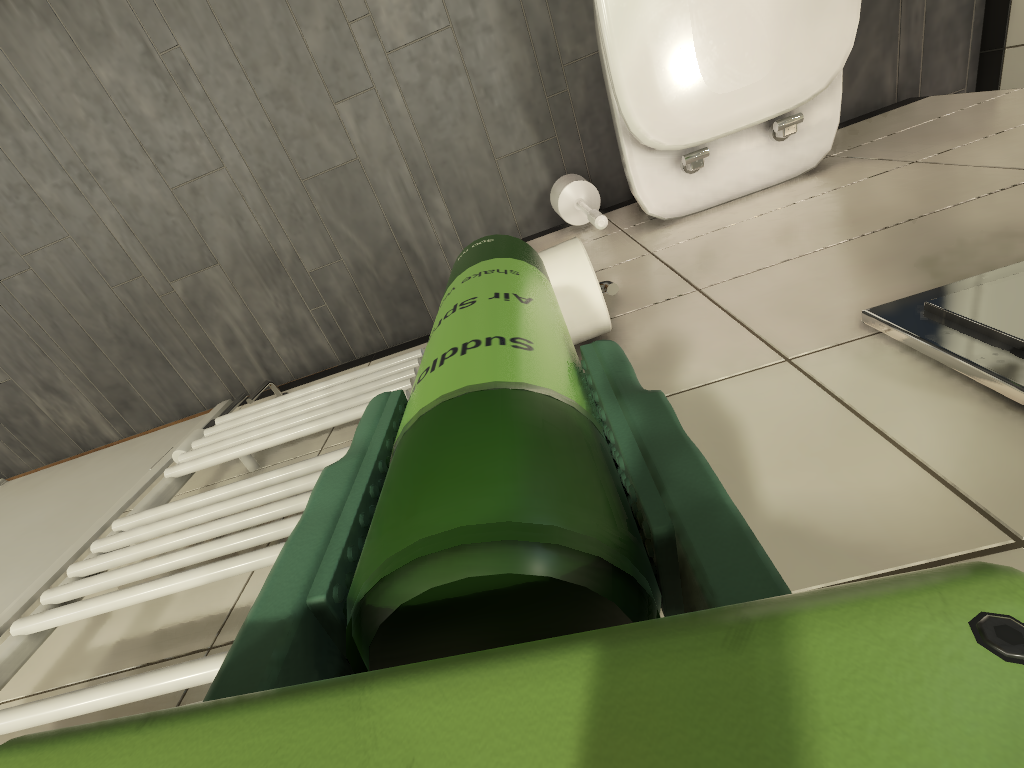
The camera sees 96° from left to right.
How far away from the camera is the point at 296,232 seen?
115.3cm

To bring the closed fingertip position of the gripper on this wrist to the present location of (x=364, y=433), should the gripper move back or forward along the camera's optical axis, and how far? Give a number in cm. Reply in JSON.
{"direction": "back", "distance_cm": 3.0}

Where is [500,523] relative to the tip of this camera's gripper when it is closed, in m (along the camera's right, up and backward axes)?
(0.002, -0.019, 0.082)

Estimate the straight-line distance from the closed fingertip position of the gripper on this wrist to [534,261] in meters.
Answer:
0.087

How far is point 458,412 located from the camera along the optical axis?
9.0 centimetres

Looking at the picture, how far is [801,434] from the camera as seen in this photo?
318mm

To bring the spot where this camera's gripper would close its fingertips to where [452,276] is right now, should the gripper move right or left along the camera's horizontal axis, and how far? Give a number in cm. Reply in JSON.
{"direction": "left", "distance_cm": 2.2}

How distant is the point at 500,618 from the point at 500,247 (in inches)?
6.90

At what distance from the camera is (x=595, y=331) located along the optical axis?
48.5 cm

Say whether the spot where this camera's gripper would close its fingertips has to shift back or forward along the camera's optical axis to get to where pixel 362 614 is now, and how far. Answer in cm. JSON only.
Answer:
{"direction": "back", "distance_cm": 7.7}

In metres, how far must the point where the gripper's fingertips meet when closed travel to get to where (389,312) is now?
1.176

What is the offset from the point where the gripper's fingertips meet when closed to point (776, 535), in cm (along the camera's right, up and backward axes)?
(15.3, -8.6, -11.5)

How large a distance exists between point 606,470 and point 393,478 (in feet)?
0.128

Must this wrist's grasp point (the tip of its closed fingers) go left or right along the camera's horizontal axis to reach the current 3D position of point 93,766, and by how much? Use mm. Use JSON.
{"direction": "left", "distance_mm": 37}

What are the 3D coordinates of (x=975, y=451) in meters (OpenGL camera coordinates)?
(0.264, -0.038, -0.264)

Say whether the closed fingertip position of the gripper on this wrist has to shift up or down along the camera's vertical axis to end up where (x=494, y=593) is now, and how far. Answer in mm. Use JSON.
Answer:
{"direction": "down", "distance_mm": 28}

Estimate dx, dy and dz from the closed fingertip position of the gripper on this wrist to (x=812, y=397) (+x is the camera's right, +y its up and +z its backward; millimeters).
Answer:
(228, -10, -198)

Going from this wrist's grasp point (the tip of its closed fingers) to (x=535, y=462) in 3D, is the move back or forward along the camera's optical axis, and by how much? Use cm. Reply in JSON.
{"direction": "back", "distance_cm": 7.2}

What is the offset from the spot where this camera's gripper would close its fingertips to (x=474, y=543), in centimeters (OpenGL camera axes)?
(-0.1, -2.2, 8.3)

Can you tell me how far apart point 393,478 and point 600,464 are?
0.125ft
